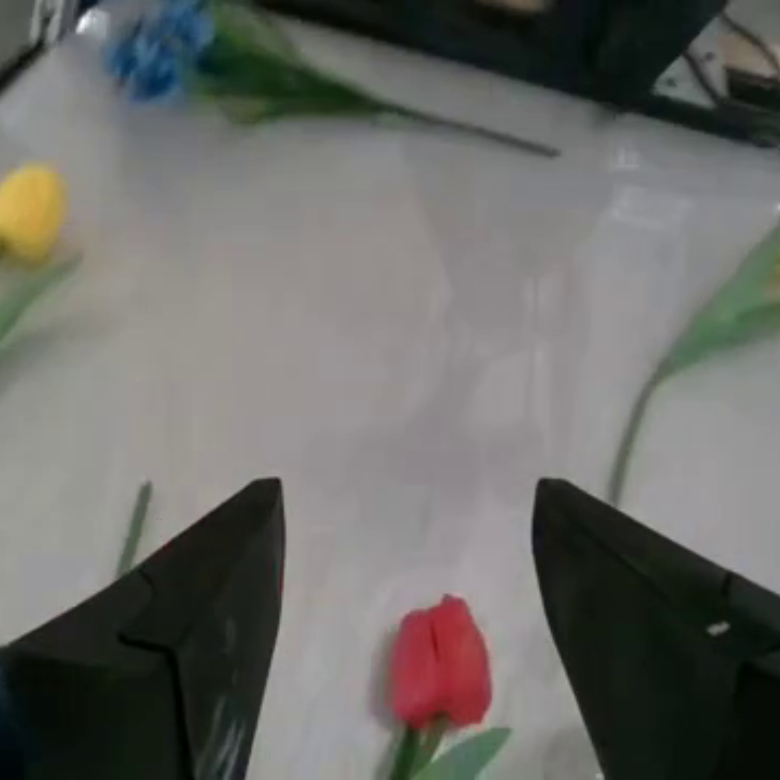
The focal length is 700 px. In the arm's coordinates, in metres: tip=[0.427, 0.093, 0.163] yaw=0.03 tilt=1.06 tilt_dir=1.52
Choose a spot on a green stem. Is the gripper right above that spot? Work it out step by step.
Green stem: at (146, 488)
Where the gripper would land: (309, 757)
Gap right in the image ~ -0.070 m
Gap up in the image ~ 0.096 m
Image right, in the arm's axes = (cos(yaw), sin(yaw)) = (cos(0.03), sin(0.03)) = (1.000, 0.030)
Image up, in the arm's axes = (-sin(yaw), cos(yaw)) = (-0.030, 1.000)
Move = gap right * image right + gap up * image up = -0.070 * (1.000, 0.030) + 0.096 * (-0.030, 1.000) = (-0.073, 0.094) m
Goal = tip + move = (0.427, 0.093) + (-0.073, 0.094) = (0.354, 0.187) m
Distance to move = sqrt((-0.073)**2 + 0.094**2) = 0.119 m
Lined up (within 0.02 m)? 0.119 >= 0.02, so no
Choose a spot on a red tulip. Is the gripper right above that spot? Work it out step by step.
Red tulip: at (438, 642)
Where the gripper would land: (309, 757)
Gap right in the image ~ 0.041 m
Gap up in the image ~ 0.032 m
Image right, in the arm's axes = (cos(yaw), sin(yaw)) = (cos(0.03), sin(0.03)) = (1.000, 0.030)
Image up, in the arm's axes = (-sin(yaw), cos(yaw)) = (-0.030, 1.000)
Move = gap right * image right + gap up * image up = 0.041 * (1.000, 0.030) + 0.032 * (-0.030, 1.000) = (0.040, 0.033) m
Goal = tip + move = (0.427, 0.093) + (0.040, 0.033) = (0.467, 0.126) m
Distance to move = sqrt(0.040**2 + 0.033**2) = 0.052 m
Lined up (within 0.02 m)? 0.052 >= 0.02, so no
